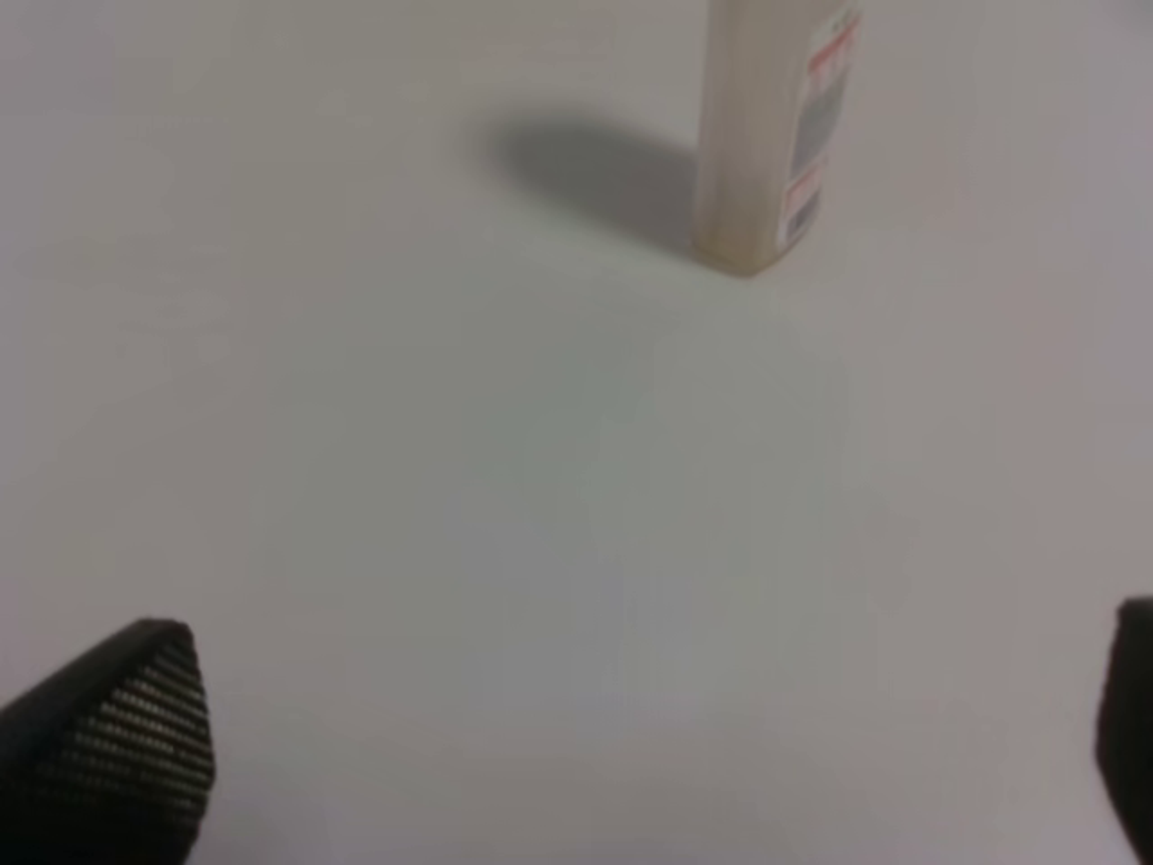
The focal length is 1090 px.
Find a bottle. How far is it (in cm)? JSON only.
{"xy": [779, 58], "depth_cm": 37.0}
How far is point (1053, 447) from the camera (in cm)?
39.5
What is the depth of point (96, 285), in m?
0.437
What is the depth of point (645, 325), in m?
0.431
